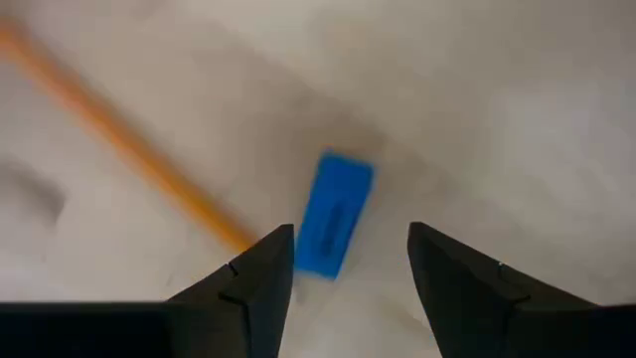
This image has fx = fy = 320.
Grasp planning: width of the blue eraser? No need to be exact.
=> 22 mm
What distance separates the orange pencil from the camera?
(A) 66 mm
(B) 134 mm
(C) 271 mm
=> B
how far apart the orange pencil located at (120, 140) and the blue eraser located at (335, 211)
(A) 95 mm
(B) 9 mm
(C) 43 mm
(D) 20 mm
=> A
